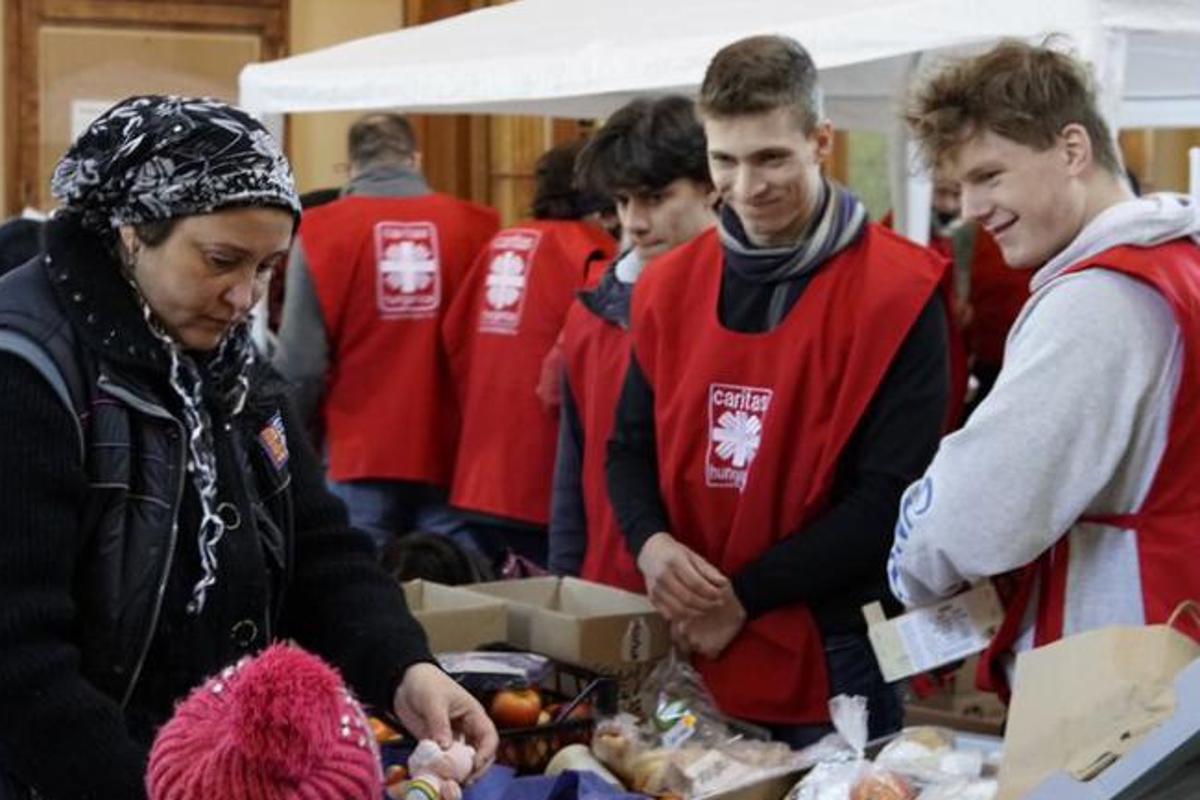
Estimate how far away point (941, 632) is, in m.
2.373
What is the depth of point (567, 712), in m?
2.572
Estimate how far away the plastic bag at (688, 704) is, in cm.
270.1
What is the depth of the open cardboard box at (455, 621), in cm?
285.9
